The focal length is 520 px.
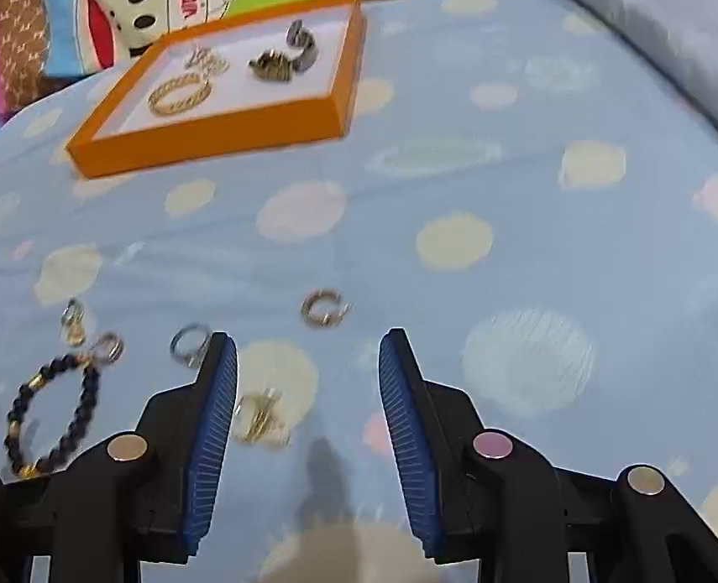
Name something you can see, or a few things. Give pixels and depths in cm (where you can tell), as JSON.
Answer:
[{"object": "gold chain bracelet", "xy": [179, 96]}, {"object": "silver ring", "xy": [189, 341]}, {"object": "small hoop", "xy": [326, 308]}, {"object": "gold charm", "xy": [263, 417], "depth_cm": 19.7}, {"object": "orange tray", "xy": [212, 144], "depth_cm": 31.6}]

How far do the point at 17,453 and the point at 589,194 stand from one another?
0.986 ft

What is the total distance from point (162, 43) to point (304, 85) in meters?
0.196

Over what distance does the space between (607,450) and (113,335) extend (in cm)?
22.5

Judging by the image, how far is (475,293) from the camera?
0.213m

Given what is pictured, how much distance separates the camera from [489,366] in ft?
0.623

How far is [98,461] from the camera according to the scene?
7.2 cm

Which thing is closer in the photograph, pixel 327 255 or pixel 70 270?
pixel 327 255

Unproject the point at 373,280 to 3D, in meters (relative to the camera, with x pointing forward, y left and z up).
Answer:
(0.230, -0.006, 0.005)

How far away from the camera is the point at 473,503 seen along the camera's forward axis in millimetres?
74

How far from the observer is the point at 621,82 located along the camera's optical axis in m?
0.284

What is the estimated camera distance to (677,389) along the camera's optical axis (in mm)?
163

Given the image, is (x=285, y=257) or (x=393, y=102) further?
(x=393, y=102)

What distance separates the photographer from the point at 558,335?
191mm

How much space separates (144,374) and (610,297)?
0.203 m

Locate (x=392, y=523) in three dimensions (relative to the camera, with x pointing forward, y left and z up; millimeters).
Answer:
(161, -12, -77)

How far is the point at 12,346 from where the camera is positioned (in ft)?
0.828

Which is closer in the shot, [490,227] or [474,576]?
[474,576]
